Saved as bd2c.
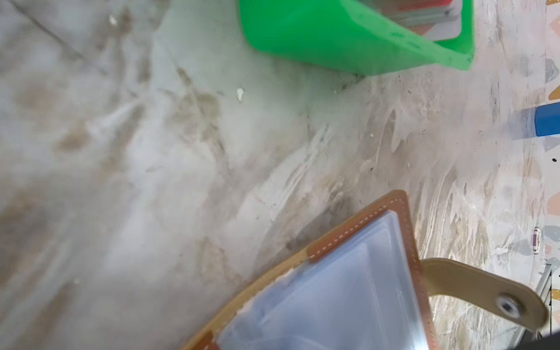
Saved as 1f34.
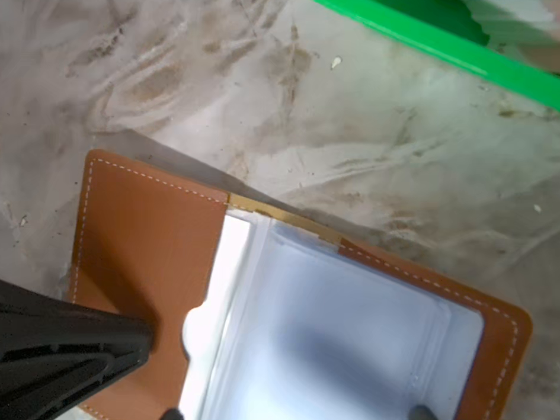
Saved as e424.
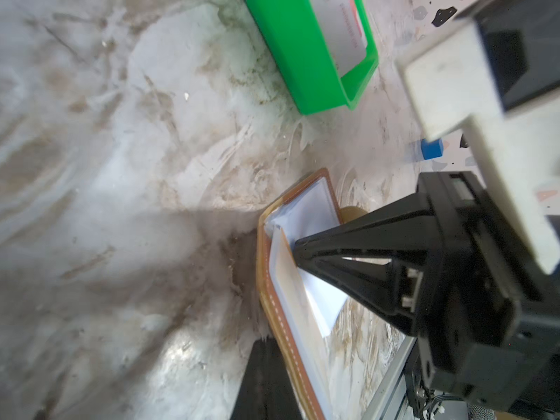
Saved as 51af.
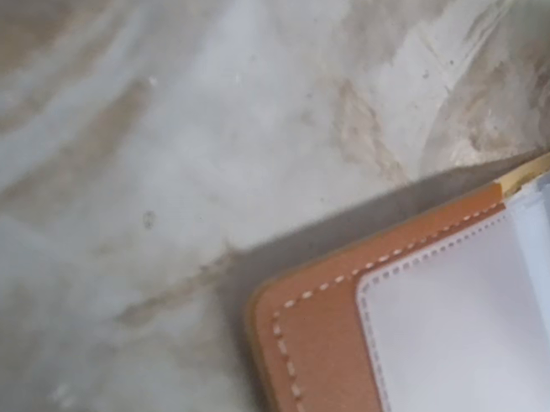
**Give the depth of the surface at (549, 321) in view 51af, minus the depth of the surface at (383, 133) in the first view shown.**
-0.042 m

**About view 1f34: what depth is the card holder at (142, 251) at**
Approximately 0.156 m

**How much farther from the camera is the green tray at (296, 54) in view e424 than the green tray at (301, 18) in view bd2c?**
0.087 m

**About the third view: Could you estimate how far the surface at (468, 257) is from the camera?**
Approximately 0.107 m

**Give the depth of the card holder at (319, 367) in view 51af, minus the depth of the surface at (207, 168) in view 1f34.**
-0.068 m

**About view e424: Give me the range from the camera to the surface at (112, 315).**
Approximately 0.087 m

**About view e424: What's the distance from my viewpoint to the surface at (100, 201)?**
Approximately 0.089 m

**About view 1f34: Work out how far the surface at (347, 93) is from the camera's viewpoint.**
Approximately 0.133 m

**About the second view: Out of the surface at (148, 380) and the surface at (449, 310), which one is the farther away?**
The surface at (148, 380)

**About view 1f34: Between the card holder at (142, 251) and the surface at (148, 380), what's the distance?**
Approximately 0.048 m

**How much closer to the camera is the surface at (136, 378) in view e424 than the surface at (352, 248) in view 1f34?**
0.038 m

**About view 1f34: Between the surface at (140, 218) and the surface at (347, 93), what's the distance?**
Approximately 0.089 m

